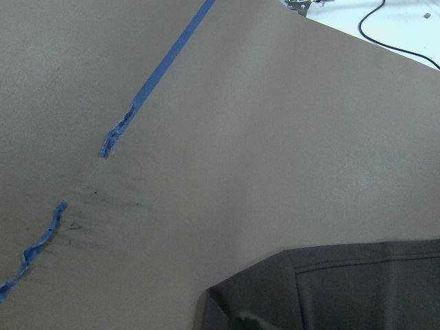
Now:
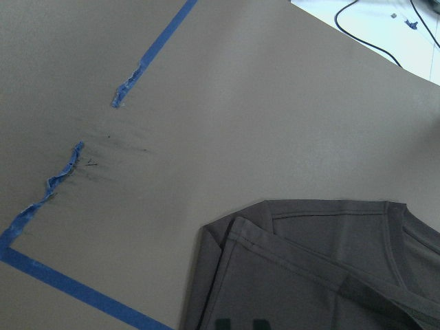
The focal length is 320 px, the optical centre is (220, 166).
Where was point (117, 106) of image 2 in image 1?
[105, 155]
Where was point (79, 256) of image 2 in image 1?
out of view
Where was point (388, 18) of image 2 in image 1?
[420, 19]
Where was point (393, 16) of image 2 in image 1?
[426, 16]
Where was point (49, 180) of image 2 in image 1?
[24, 252]
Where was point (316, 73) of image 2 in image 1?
[340, 91]
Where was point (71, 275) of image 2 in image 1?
out of view
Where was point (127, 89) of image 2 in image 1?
[117, 135]
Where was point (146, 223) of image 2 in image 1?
[139, 297]
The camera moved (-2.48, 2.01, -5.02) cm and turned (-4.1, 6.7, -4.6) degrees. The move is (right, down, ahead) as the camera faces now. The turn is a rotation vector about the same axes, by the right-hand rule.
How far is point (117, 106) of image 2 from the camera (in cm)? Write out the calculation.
In image 1: (105, 155)
Lens distortion: small
Corrected for the turn = (105, 155) rotated by (4.1, -6.7, 4.6) degrees = (62, 120)
Shift in x = 62 - 117 = -55 px
Pixels from centre = 62 - 220 = -158 px
Depth = (focal length * move right - pixels from centre * move ahead) / shift = (320 * (-2.48) - (-158) * (-5.02)) / (-55) = (-793.6 - 793.16) / (-55) = -1586.76 / (-55) = 28.9 cm
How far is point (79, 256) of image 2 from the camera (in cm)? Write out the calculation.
In image 1: out of view, so can't triangulate
Depth ≈ 23.7 cm
